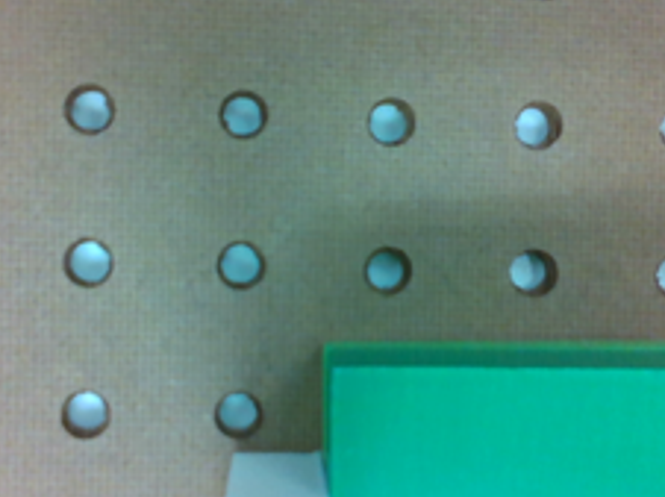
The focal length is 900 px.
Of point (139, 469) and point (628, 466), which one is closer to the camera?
point (628, 466)

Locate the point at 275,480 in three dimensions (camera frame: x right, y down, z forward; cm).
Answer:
(-0.9, 3.6, 14.1)

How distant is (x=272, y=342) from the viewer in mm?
153

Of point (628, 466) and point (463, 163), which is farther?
point (463, 163)

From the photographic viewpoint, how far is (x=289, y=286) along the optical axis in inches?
6.02

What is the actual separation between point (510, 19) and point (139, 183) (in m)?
0.069

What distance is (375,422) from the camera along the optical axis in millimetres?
130

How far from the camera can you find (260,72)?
5.96 inches

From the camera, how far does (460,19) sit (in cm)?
15.4

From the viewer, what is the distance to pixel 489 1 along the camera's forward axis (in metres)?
0.155

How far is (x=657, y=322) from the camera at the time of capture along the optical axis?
0.524 feet

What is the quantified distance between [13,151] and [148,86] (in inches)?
0.97

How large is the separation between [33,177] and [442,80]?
0.231ft

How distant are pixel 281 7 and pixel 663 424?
8.9 centimetres

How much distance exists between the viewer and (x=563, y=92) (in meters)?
0.157

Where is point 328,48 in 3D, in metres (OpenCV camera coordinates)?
(-0.001, -0.034, 0.152)

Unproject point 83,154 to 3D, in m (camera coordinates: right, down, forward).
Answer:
(-0.041, -0.016, 0.149)

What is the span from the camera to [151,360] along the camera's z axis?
15.1 cm

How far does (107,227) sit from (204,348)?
1.02 inches
